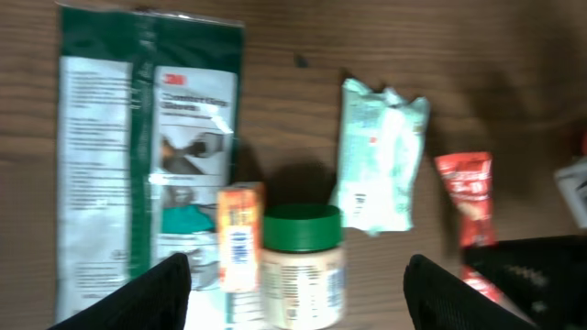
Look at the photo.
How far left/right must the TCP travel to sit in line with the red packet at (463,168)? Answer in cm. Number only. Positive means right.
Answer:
14.3
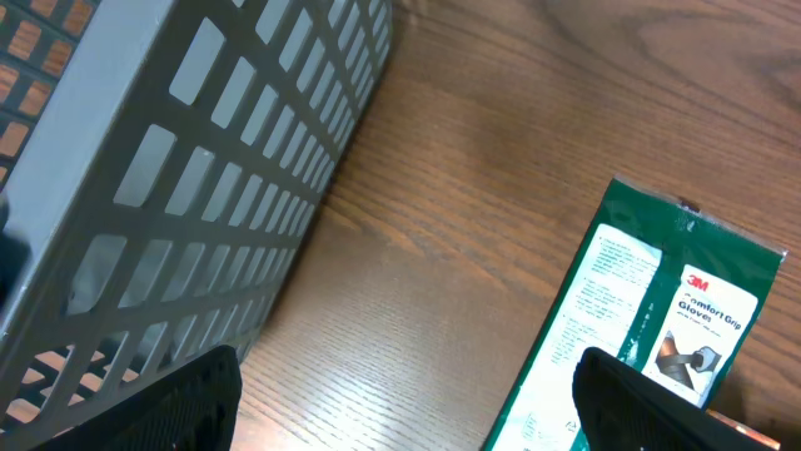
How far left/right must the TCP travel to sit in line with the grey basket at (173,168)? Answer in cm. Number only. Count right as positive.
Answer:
-7.5
